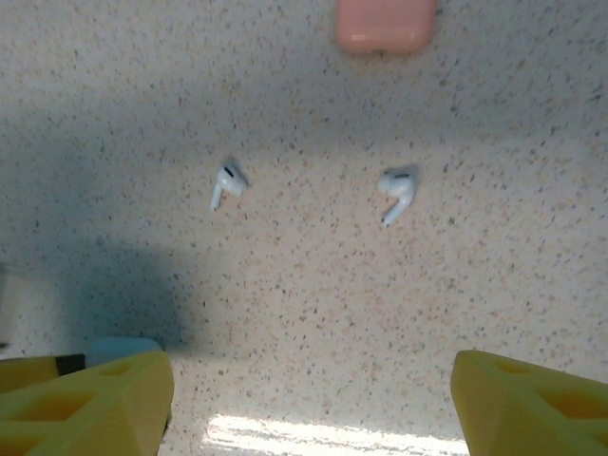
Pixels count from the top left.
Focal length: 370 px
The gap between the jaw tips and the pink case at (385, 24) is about twenty centimetres.
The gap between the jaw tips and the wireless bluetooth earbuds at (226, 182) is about seventeen centimetres.
